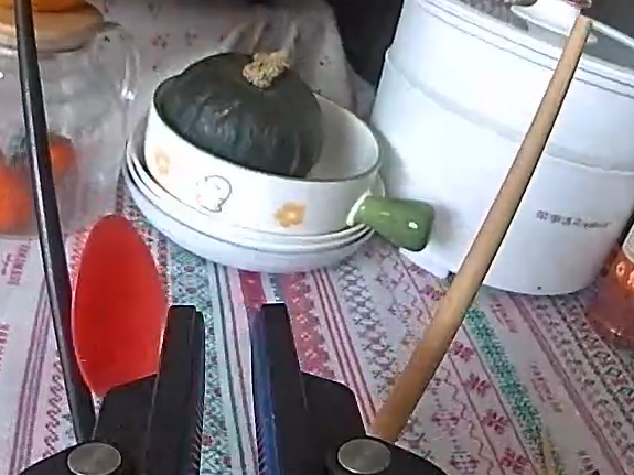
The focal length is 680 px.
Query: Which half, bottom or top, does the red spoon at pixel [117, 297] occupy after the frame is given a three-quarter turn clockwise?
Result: bottom
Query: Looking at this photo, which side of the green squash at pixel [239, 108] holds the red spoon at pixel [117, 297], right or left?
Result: left
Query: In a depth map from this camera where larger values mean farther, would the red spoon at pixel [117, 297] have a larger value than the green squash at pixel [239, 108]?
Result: no
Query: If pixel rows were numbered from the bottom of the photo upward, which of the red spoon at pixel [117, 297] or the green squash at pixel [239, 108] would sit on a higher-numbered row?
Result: the green squash
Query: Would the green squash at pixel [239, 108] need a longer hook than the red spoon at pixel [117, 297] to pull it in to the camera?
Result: yes
